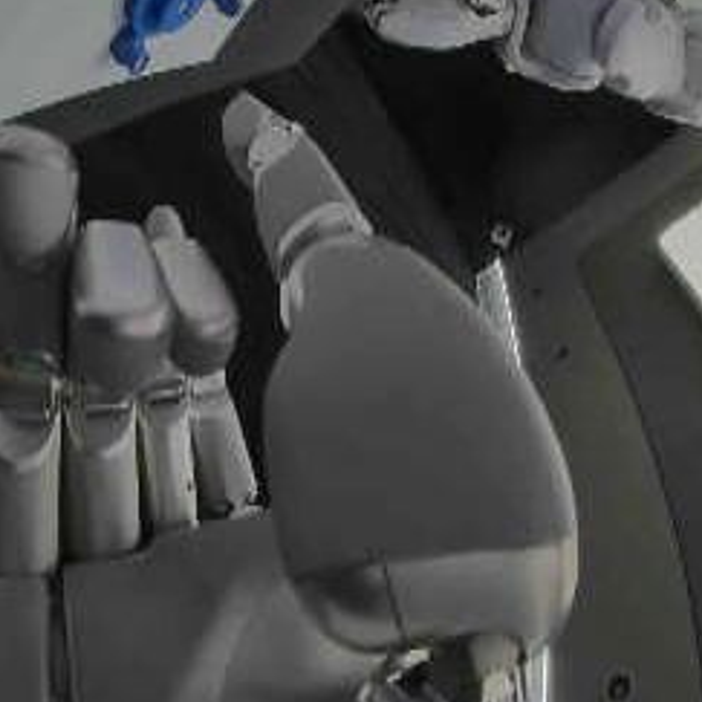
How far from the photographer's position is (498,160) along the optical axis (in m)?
2.592

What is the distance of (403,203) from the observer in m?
2.080

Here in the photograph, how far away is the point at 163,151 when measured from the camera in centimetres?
81.9

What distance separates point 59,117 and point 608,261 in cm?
280.3

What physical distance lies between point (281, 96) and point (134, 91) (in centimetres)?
121.7

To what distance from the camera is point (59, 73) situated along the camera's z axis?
0.147 metres

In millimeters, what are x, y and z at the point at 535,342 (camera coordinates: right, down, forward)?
(1196, -20, 2416)

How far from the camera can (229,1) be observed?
214 mm

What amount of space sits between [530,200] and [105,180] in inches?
109.59

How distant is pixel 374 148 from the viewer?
199.5 cm

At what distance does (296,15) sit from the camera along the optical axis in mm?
436

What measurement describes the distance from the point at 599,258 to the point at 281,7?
2586 mm

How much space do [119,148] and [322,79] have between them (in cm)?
128.0

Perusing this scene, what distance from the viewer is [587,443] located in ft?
6.420

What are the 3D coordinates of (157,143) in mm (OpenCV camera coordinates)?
(-467, -411, 810)

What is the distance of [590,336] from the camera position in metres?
2.172

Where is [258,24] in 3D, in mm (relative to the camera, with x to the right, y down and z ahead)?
(-92, -292, 361)
